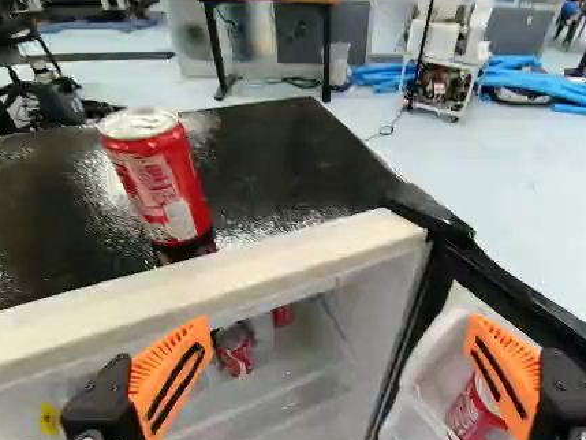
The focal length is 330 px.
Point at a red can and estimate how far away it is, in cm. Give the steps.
Position in the image: (161, 183)
Opposite edges: (133, 109), (182, 244)
Apparent span = √((182 − 133)² + (244 − 109)²) = 144 px
Real span ≈ 11.1 cm
Distance from the camera = focal length × real span / apparent span = 330 × 11.1 / 144 = 25.4 cm
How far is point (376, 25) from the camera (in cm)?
283.9
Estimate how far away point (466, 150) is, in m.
2.252
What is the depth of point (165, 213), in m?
0.266
